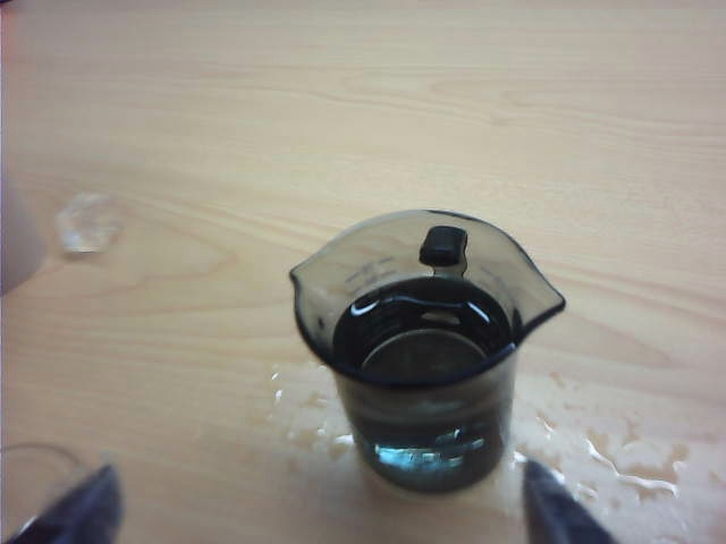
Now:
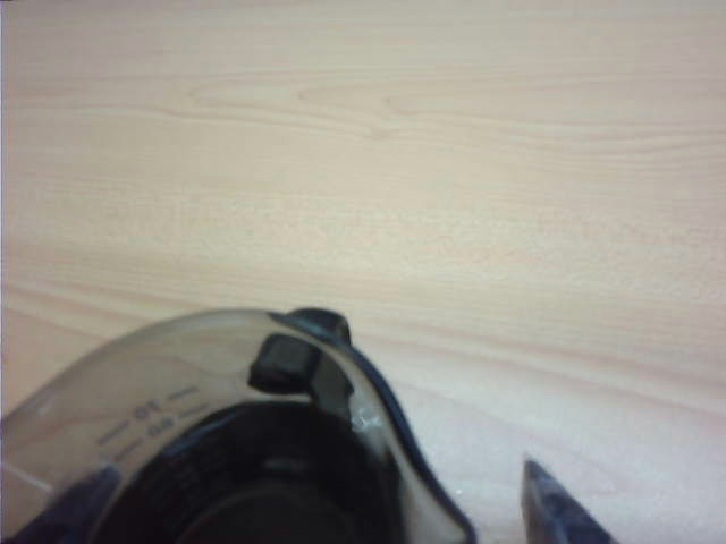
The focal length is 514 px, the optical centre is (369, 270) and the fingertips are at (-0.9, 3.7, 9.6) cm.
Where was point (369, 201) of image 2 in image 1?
[491, 171]
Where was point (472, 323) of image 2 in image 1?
[570, 259]
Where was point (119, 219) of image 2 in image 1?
[300, 174]
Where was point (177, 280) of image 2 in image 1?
[347, 217]
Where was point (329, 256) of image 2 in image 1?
[461, 209]
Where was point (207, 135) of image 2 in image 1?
[362, 116]
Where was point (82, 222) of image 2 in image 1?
[273, 175]
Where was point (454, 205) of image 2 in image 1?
[559, 177]
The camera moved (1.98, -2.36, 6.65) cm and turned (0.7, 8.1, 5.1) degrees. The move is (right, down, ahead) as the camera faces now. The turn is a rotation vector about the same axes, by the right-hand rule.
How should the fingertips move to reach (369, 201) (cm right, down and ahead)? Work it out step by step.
Match in image 1: (491, 171)
Lens distortion: small
With the camera's turn undone = (491, 171) rotated by (-0.7, -8.1, -5.1) degrees = (407, 173)
Disparity in x = 407 - 369 = 38 px
Pixels from centre = 407 - 369 = 38 px
Depth = (focal length × move right - pixels from centre × move ahead) / disparity = (514 × 1.98 - 38 × 6.65) / 38 = (1017.72 - 252.7) / 38 = 765.02 / 38 = 20.1 cm
Right of the camera = (x - centre x) × depth / focal length = (369 - 369) × 20.1 / 514 = 0.0 cm
Down from the camera = (y - centre y) × depth / focal length = (201 - 270) × 20.1 / 514 = -2.7 cm
From the fingertips = (right, down, depth) - fingertips = (0.0, -2.7, 20.1) - (-0.9, 3.7, 9.6) = (0.9, -6.4, 10.5) cm
Would the fingertips close on that exact spot? no
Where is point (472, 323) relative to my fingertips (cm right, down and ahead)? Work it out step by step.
Match in image 1: (570, 259)
Lens distortion: small
With the camera's turn undone = (570, 259) rotated by (-0.7, -8.1, -5.1) degrees = (489, 252)
Disparity in y = 252 - 323 = -71 px
Pixels from centre = 252 - 270 = -18 px
Depth = (focal length × move down - pixels from centre × move ahead) / disparity = (514 × (-2.36) - (-18) × 6.65) / (-71) = (-1213.04 - (-119.7)) / (-71) = -1093.34 / (-71) = 15.4 cm
Right of the camera = (x - centre x) × depth / focal length = (472 - 369) × 15.4 / 514 = 3.1 cm
Down from the camera = (y - centre y) × depth / focal length = (323 - 270) × 15.4 / 514 = 1.6 cm
From the fingertips = (right, down, depth) - fingertips = (3.1, 1.6, 15.4) - (-0.9, 3.7, 9.6) = (4.0, -2.1, 5.8) cm
Would the fingertips close on that exact spot? no
